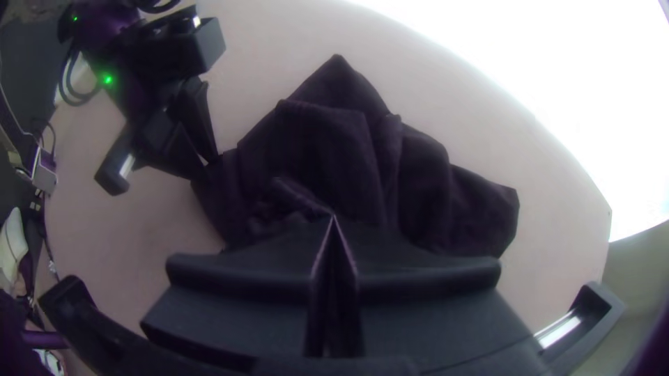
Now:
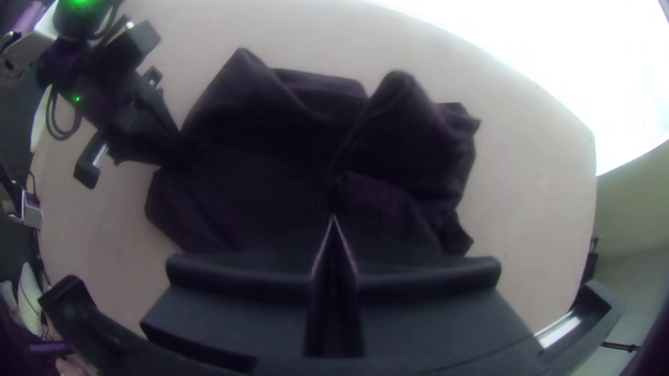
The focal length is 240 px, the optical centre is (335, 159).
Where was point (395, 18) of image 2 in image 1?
[495, 91]
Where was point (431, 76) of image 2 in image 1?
[518, 153]
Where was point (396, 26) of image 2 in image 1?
[496, 100]
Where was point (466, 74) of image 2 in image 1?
[540, 155]
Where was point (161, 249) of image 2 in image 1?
hidden
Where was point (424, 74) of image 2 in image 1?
[514, 150]
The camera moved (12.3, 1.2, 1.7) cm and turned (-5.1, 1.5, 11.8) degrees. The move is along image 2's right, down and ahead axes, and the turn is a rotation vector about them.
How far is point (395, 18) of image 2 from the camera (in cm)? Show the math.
In image 1: (495, 91)
Lens distortion: too large to triangulate
Estimated depth ≈ 26.4 cm
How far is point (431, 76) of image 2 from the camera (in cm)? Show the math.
In image 1: (518, 153)
Lens distortion: too large to triangulate
Estimated depth ≈ 23.4 cm
